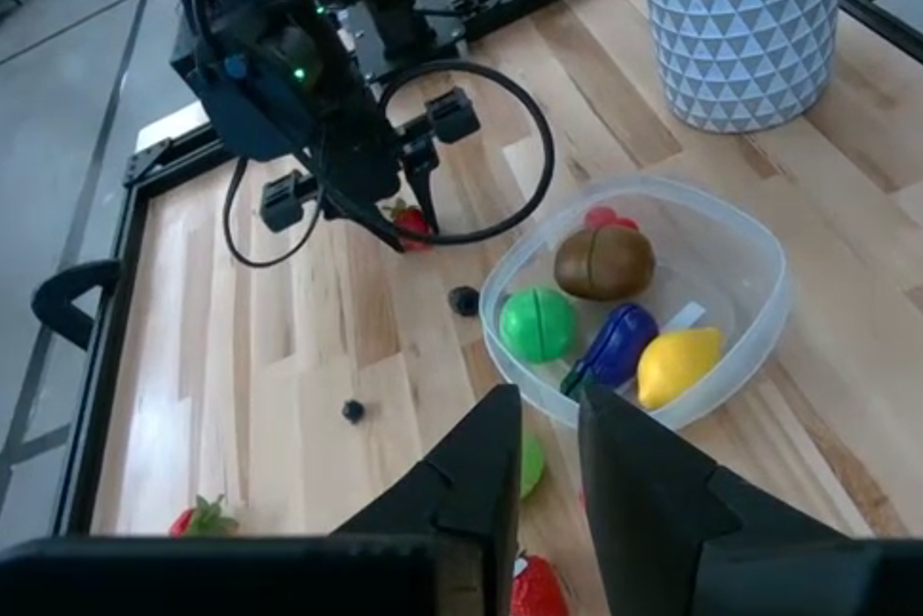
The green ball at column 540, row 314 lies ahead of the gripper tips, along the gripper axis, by 25.6 centimeters.
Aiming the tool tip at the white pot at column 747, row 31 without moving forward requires 15.0 centimeters to the right and 9.1 centimeters up.
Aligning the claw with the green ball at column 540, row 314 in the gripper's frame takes 1.1 centimeters to the right and 7.5 centimeters down.
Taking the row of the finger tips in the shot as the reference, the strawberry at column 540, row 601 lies below it.
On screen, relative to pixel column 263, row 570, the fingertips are higher.
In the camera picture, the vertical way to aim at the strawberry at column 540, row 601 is down.
